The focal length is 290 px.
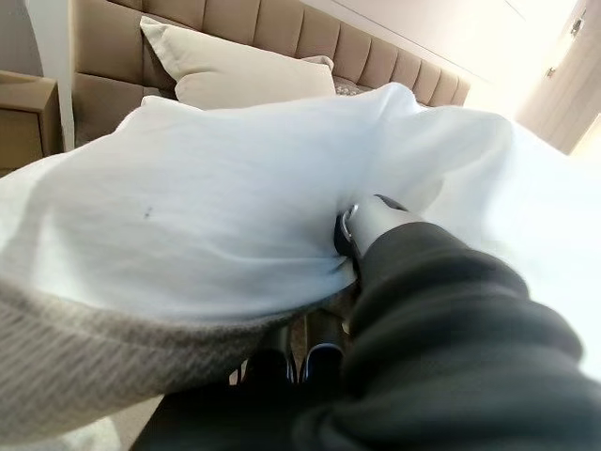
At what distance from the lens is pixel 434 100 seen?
162.7cm

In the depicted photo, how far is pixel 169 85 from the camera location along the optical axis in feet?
3.176

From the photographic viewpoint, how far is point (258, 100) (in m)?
0.883

